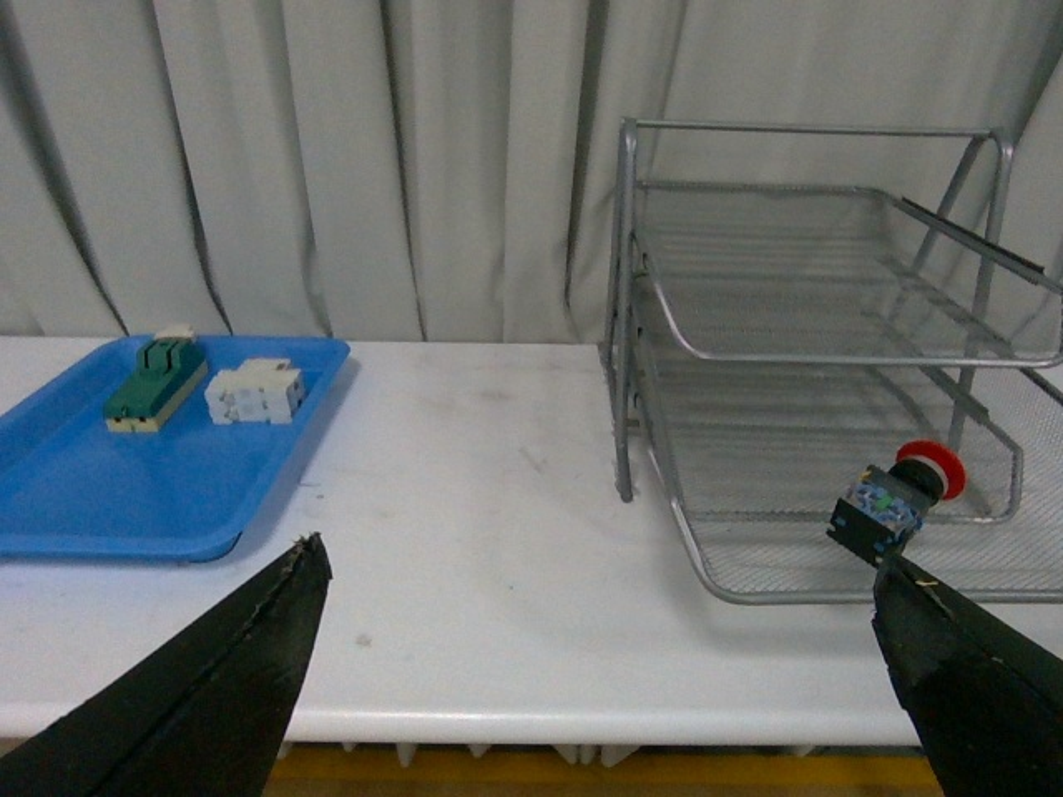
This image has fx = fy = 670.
Tell me if the white block at (254, 394) would slide into a 5 cm opening without touching the sides.
No
Give an estimate of the overall length of the green-and-cream switch block at (155, 379). [centimetres]
Roughly 11.7 cm
Based on this photo, what's the distance between the white block at (254, 394) and the green-and-cream switch block at (155, 379)? [centimetres]
Roughly 10.9 cm
Say the depth of the flat blue tray at (151, 439). [centimetres]
Roughly 58.8 cm
Range to the green-and-cream switch block at (155, 379)? [centimetres]
Roughly 62.5 cm
